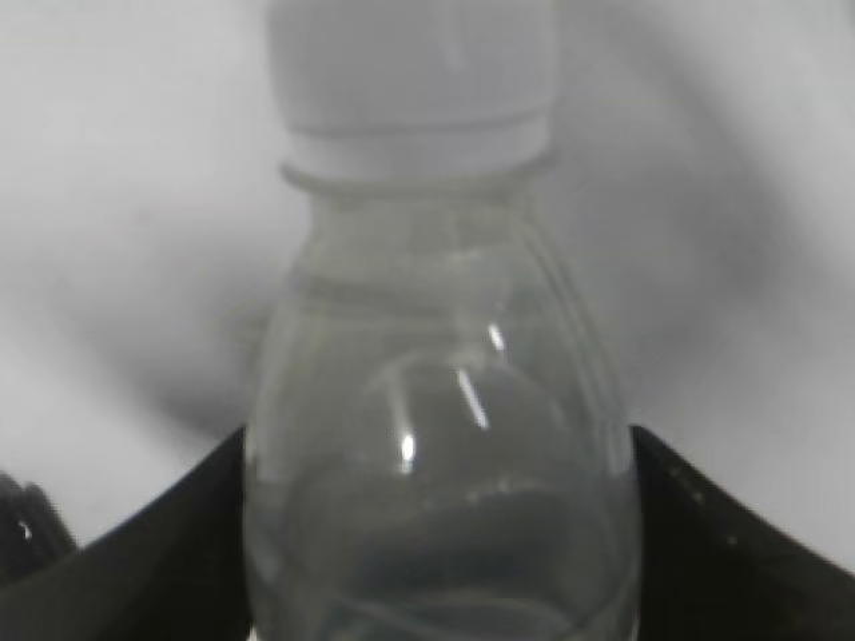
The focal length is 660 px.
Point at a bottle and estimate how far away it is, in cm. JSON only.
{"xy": [468, 314], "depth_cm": 12.3}
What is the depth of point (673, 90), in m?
0.106
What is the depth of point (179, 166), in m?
0.108
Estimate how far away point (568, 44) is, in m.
0.102
